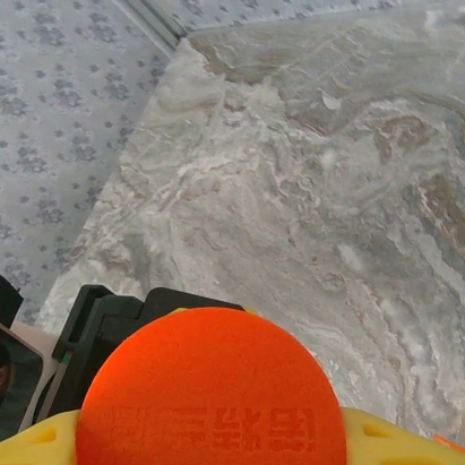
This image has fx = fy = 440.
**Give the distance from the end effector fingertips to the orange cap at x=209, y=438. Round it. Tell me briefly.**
The orange cap at x=209, y=438 sits 2 cm from the gripper's fingertips.

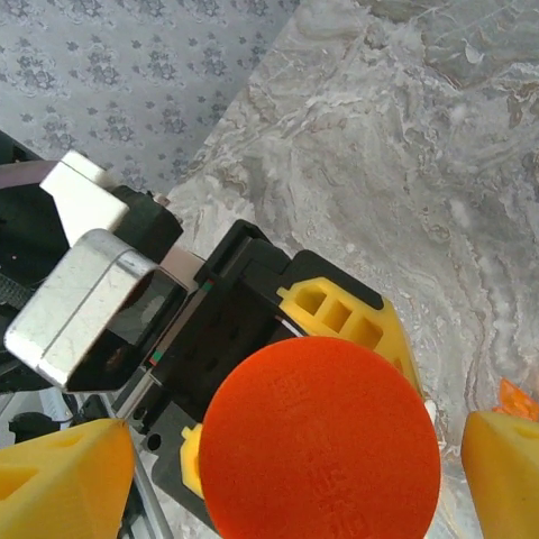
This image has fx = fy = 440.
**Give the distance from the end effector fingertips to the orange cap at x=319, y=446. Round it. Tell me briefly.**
The orange cap at x=319, y=446 sits 1 cm from the gripper's fingertips.

